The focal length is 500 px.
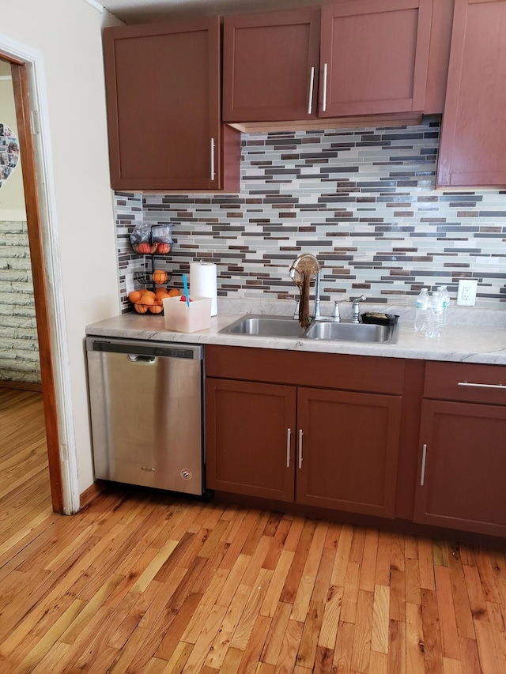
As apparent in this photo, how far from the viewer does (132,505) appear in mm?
2488

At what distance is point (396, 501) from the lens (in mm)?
2188

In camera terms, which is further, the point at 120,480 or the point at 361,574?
the point at 120,480

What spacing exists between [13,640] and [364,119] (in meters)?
2.47

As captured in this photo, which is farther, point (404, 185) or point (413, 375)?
point (404, 185)

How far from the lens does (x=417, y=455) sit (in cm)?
212

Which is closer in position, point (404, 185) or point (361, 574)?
point (361, 574)

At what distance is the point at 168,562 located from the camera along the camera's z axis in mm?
2068

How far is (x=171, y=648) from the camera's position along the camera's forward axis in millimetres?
1658

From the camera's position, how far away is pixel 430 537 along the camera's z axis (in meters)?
2.24

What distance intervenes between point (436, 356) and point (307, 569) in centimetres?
101

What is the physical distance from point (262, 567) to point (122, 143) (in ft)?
6.79

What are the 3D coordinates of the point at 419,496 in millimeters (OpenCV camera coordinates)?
(713, 684, 2143)

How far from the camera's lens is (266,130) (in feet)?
8.34

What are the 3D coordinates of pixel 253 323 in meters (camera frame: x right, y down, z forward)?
(0.00, -0.07, 2.69)

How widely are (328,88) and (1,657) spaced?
2.45 m

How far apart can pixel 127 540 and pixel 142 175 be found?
172 cm

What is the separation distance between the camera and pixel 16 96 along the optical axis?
2.00 m

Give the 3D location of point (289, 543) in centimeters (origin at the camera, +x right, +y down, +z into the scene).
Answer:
(16, 91, 220)

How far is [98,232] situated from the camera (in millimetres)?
2479

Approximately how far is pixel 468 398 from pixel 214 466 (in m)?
1.18
